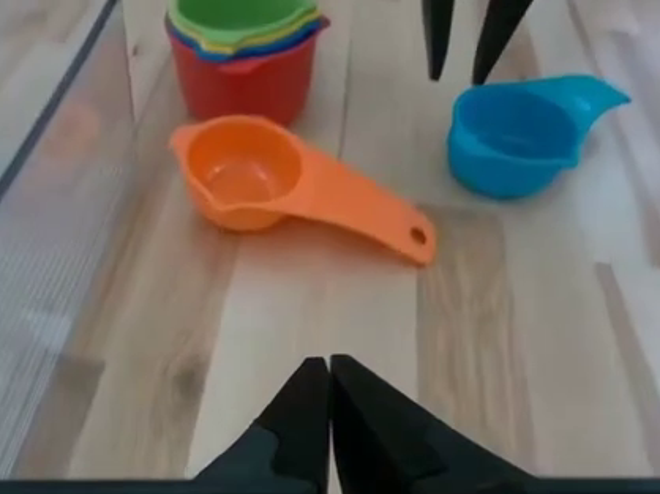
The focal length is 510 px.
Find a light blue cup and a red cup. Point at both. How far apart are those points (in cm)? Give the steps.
Light blue cup: at (521, 125), depth ≈ 28.0 cm
Red cup: at (259, 86), depth ≈ 26.4 cm
Difference across the image ≈ 14.4 cm
Depth difference = 28.0 - 26.4 = 1.6 cm
Total distance = sqrt(difference across the image^2 + depth difference^2) = sqrt(14.4^2 + 1.6^2) = 14.5 cm
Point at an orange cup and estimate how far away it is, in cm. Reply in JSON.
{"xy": [262, 179], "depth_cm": 27.0}
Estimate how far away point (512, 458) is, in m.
0.194
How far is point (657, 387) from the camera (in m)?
0.212
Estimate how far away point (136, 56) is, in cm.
34.4
